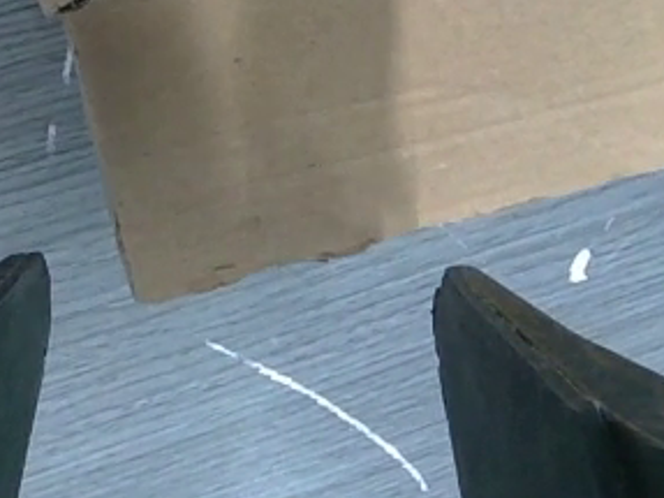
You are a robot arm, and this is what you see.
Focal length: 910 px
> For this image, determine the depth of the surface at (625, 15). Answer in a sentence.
From where the picture was taken, the surface at (625, 15) is about 143 millimeters away.
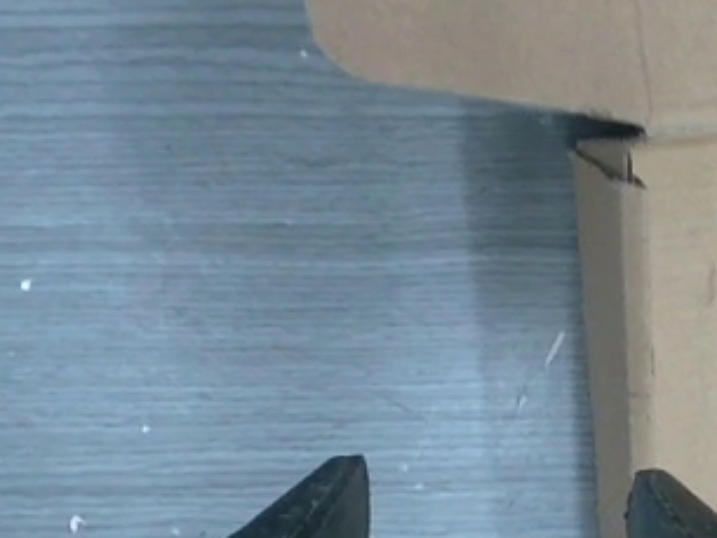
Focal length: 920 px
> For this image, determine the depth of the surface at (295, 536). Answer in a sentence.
From where the picture was taken, the surface at (295, 536) is about 108 millimeters away.
